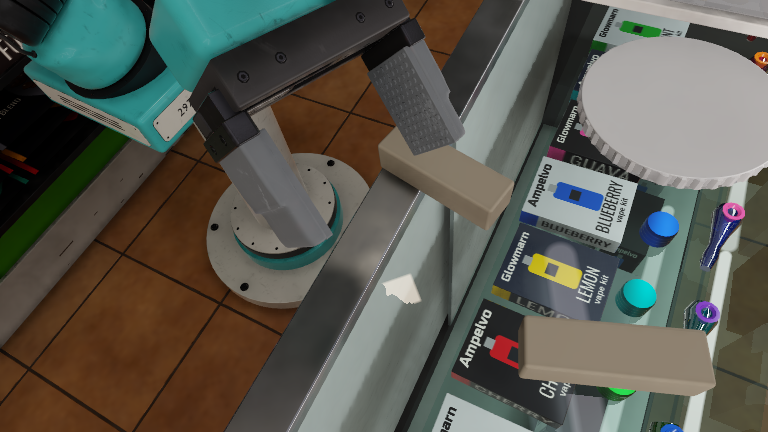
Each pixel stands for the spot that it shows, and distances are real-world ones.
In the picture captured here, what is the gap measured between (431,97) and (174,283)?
147.3 centimetres

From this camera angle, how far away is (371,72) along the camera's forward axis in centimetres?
26.1

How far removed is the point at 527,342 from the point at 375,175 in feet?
4.380

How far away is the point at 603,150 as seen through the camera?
1.469ft

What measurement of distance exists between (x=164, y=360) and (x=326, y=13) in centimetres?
142.4

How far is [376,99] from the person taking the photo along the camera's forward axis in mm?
1827

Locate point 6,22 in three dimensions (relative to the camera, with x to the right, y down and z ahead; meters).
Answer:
(-0.455, -0.233, 0.591)

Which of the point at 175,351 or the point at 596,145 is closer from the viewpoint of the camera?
the point at 596,145

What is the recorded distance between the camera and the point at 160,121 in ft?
2.486

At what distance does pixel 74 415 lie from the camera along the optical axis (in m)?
1.345

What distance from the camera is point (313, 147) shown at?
1741 millimetres

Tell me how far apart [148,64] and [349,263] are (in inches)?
21.29

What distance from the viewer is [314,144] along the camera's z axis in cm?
174.7

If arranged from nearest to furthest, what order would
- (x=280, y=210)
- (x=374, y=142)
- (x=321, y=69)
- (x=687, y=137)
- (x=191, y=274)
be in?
(x=280, y=210)
(x=321, y=69)
(x=687, y=137)
(x=191, y=274)
(x=374, y=142)

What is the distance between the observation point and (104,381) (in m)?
1.385

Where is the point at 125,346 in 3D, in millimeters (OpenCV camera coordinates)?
(-753, 380, 1432)

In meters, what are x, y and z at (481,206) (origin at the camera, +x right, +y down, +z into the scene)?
(0.079, -0.008, 0.399)

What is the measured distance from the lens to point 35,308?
152.8 centimetres

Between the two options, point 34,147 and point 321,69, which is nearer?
point 321,69

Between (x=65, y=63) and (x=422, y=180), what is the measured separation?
57.2 cm

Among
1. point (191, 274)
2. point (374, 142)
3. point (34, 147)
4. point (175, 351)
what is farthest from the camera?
point (374, 142)

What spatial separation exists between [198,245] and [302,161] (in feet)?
1.420
